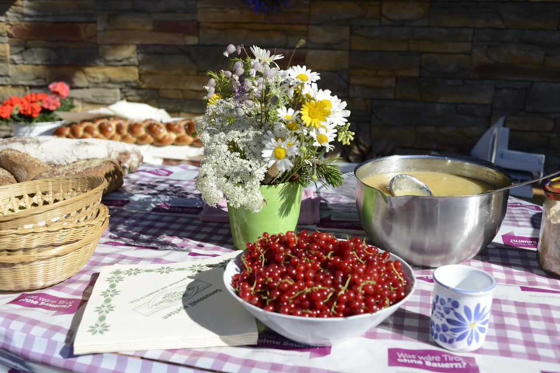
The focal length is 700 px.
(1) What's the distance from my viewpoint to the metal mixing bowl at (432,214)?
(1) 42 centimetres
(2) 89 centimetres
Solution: 2
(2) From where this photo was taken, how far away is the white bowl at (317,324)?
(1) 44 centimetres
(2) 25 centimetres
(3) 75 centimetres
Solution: 3
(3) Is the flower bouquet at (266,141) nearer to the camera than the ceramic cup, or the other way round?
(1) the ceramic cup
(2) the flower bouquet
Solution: 1
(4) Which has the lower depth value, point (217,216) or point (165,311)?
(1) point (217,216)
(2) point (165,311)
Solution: 2
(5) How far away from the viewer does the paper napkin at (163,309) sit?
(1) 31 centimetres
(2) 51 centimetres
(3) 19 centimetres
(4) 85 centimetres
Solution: 4
